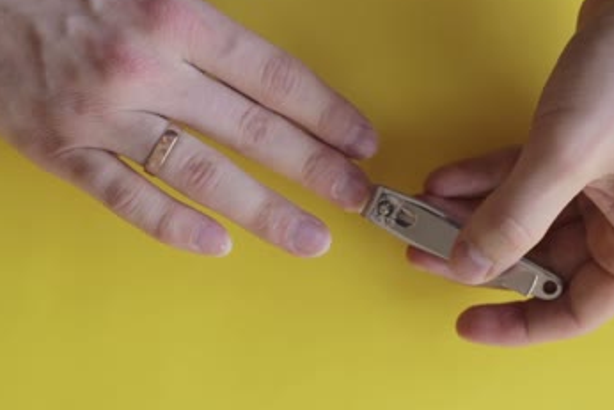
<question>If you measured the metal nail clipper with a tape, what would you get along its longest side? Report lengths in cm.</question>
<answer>around 7 cm</answer>
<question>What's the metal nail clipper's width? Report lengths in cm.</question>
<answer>around 1 cm</answer>
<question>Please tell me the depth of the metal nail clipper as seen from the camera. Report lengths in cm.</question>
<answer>around 52 cm</answer>
